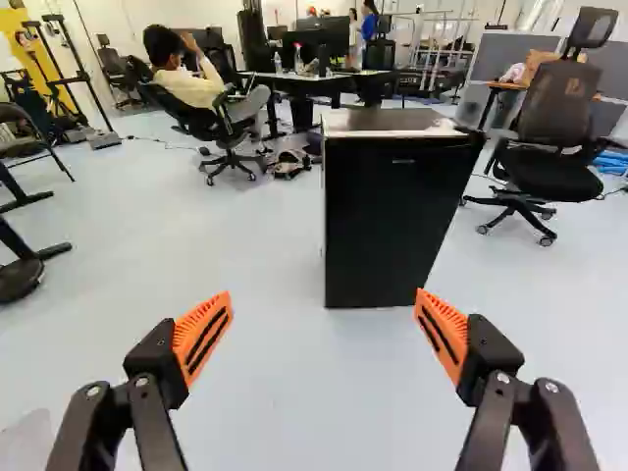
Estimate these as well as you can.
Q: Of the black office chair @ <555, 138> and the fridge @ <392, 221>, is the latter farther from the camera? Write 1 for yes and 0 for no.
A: 0
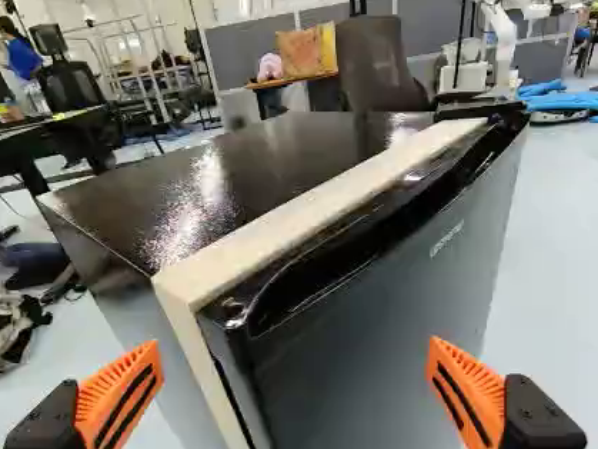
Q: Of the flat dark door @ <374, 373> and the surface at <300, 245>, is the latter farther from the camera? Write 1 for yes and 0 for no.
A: 0
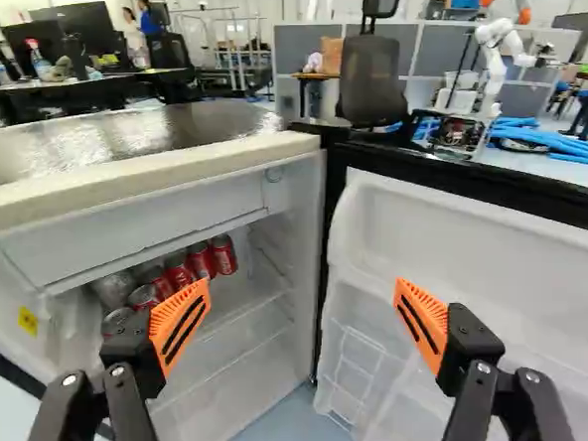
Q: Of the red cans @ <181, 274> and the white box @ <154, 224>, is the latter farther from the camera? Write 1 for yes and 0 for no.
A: 0
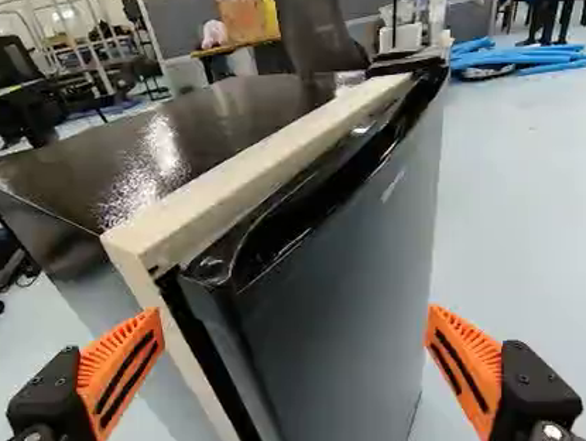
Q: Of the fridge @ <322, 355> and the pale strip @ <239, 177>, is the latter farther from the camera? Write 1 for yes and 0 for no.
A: 0
